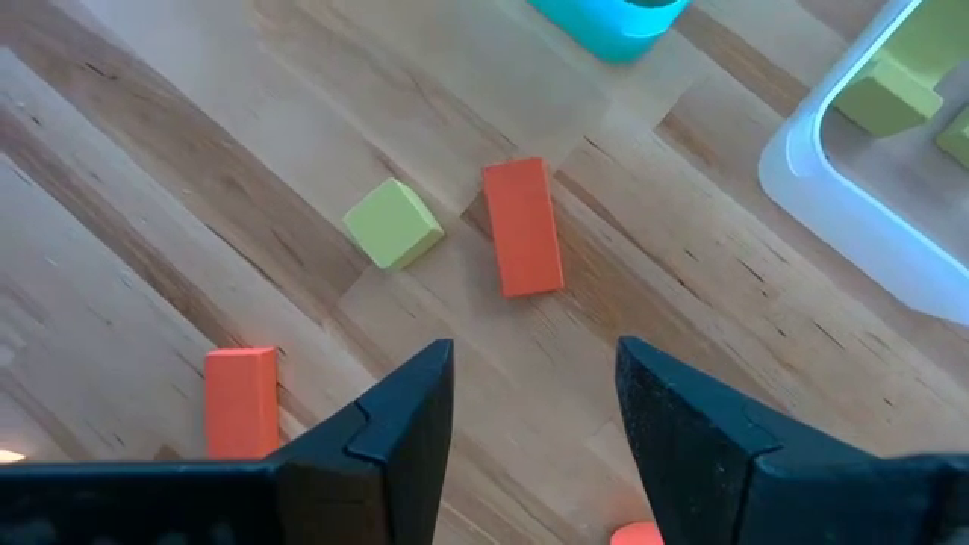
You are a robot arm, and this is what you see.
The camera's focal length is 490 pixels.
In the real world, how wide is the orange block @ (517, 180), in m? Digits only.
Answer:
0.029
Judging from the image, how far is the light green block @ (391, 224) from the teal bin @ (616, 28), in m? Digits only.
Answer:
0.120
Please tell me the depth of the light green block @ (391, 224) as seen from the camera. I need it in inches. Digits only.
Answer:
8.4
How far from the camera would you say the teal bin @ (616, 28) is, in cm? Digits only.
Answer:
18.5
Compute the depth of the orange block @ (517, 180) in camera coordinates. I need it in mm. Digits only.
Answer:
225
